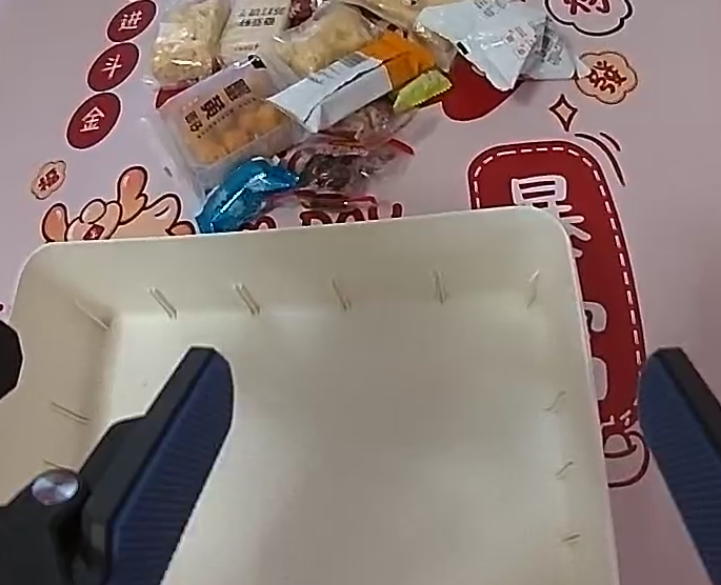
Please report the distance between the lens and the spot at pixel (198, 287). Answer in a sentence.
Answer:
From the lens, the spot at pixel (198, 287) is about 38.4 cm away.
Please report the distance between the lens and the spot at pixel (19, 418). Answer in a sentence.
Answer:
From the lens, the spot at pixel (19, 418) is about 33.2 cm away.
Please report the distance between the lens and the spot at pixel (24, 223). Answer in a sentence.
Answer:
From the lens, the spot at pixel (24, 223) is about 48.2 cm away.
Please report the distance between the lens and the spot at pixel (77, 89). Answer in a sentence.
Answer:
From the lens, the spot at pixel (77, 89) is about 54.5 cm away.
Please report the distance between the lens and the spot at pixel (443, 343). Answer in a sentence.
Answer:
From the lens, the spot at pixel (443, 343) is about 37.3 cm away.
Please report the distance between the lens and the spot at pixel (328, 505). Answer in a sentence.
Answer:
From the lens, the spot at pixel (328, 505) is about 34.5 cm away.
